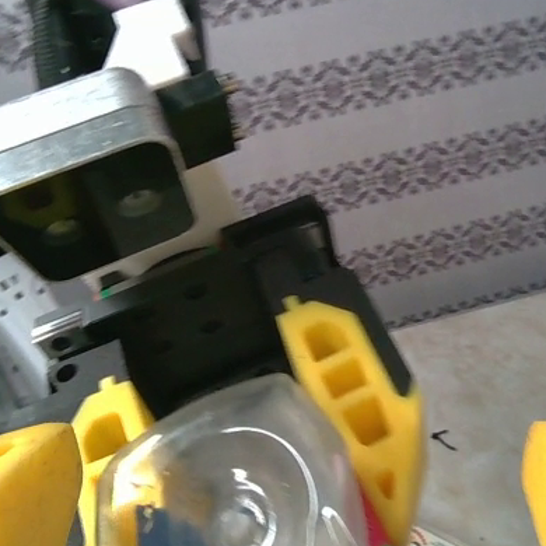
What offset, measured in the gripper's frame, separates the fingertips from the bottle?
Left by 1.2 centimeters / down by 1.0 centimeters / back by 0.0 centimeters.
